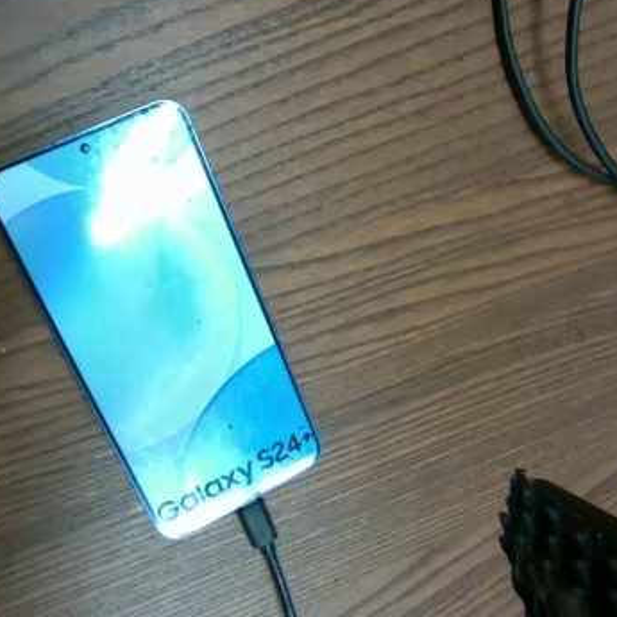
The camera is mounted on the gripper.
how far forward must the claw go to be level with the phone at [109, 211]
approx. 0.124 meters

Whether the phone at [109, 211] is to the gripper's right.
no

